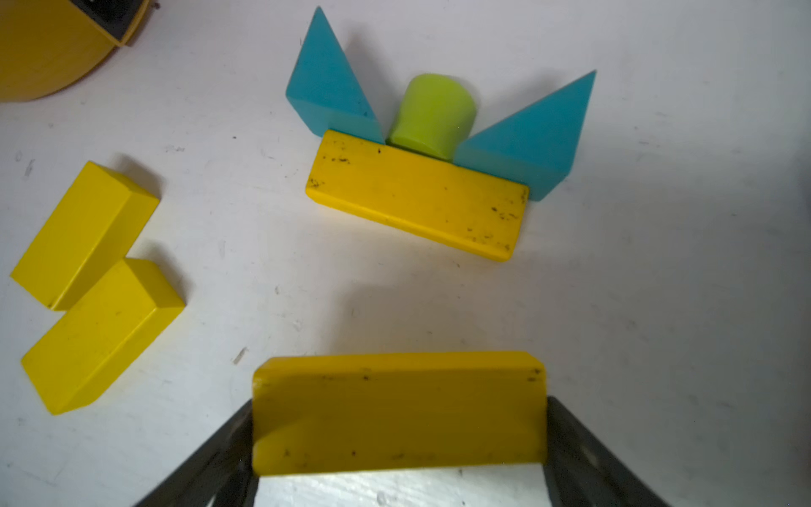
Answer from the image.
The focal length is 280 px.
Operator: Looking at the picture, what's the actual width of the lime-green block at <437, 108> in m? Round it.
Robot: 0.03 m
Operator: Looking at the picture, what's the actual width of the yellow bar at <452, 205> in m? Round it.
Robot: 0.03 m
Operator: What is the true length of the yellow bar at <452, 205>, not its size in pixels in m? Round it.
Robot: 0.09 m
